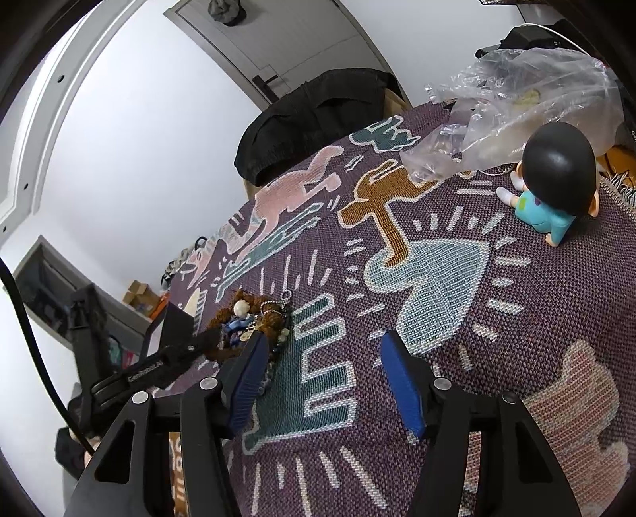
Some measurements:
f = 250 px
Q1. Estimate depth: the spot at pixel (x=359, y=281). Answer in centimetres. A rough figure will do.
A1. Approx. 23 cm.

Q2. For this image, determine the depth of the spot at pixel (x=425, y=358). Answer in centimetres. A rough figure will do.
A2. Approx. 15 cm.

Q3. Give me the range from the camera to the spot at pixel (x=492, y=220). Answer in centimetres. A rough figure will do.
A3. Approx. 17 cm.

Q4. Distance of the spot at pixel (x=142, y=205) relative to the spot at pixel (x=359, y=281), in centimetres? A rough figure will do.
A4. Approx. 211 cm.

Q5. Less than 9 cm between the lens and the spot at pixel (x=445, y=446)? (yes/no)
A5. Yes.

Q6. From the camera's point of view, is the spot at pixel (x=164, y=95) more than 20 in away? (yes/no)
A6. Yes.

